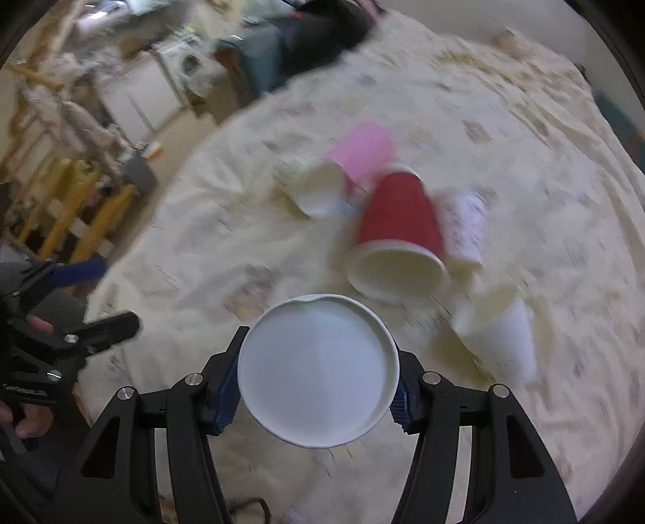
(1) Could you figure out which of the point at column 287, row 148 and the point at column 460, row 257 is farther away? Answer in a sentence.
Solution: The point at column 287, row 148 is the more distant one.
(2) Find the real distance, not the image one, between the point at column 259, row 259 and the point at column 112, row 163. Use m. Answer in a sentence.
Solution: The distance is about 1.502 metres.
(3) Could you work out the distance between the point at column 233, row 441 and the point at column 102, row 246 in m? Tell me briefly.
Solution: 1.517 metres
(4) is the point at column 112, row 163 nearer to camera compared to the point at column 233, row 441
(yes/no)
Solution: No
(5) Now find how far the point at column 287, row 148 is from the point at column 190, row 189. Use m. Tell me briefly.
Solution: Just about 0.159 metres.
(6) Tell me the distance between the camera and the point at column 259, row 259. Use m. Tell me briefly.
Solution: 0.281 metres or so.
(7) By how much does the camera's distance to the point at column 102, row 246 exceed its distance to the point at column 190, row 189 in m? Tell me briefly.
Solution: Around 0.772 metres, I think.
